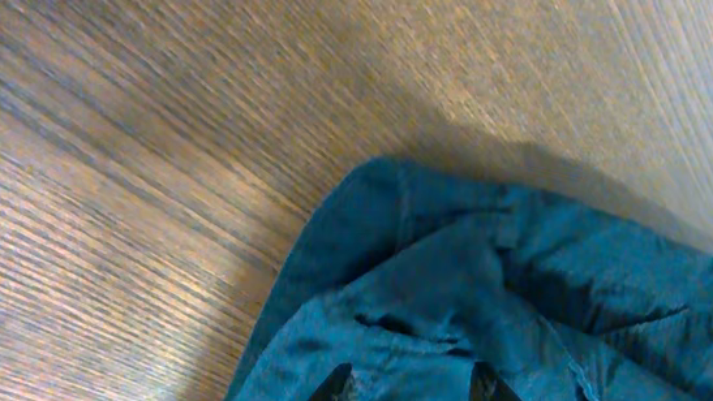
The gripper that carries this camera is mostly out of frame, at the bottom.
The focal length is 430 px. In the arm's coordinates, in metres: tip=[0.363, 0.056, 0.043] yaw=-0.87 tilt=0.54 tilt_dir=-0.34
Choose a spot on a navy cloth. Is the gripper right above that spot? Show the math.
Navy cloth: at (449, 272)
Where the gripper would land: (343, 311)
Offset right in the image ≈ 0.041 m
Offset up in the image ≈ 0.008 m
Image right, in the arm's axes = (cos(yaw), sin(yaw)) = (cos(-0.87), sin(-0.87)) = (0.645, -0.764)
Image up, in the arm's axes = (-sin(yaw), cos(yaw)) = (0.764, 0.645)
Move = offset right × image right + offset up × image up = 0.041 × (0.645, -0.764) + 0.008 × (0.764, 0.645) = (0.033, -0.026) m
Target = tip + move = (0.363, 0.056) + (0.033, -0.026) = (0.396, 0.030) m
Distance to move = √(0.033² + (-0.026)²) = 0.042 m
Lined up (within 0.02 m)? 0.042 ≥ 0.02, so no
